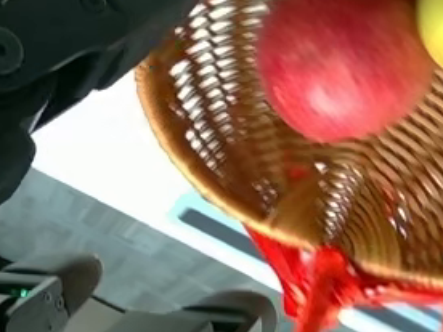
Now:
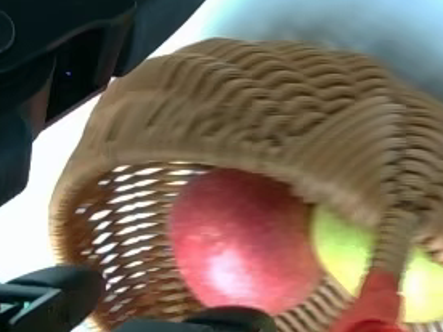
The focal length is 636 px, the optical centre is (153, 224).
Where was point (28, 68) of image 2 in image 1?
on the gripper
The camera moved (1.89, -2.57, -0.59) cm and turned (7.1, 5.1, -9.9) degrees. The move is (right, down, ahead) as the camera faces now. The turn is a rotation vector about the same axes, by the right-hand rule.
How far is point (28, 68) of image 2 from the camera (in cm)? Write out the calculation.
Same point in image 1: it moves with the camera, so can't triangulate
Estimated depth ~ 8.8 cm
